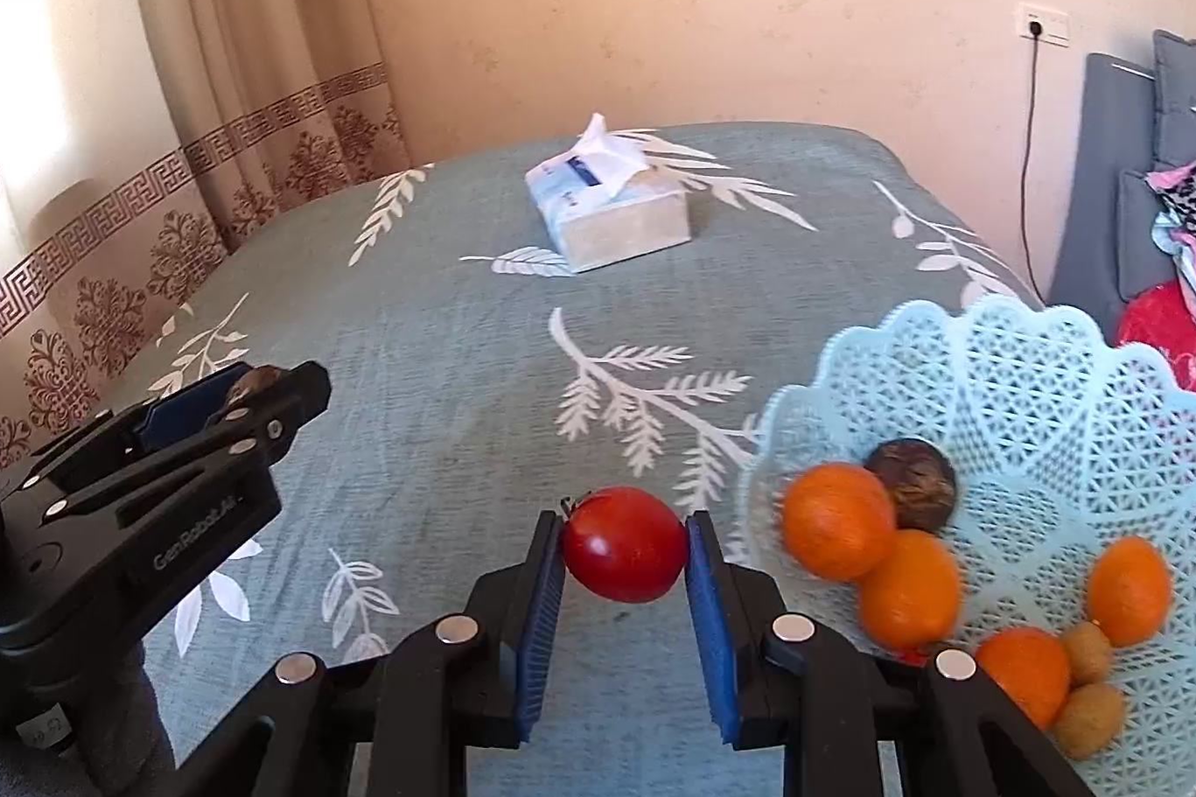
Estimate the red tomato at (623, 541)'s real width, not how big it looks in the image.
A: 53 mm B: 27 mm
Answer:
B
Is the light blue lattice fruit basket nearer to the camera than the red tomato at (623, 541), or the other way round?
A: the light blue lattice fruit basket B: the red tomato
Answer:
B
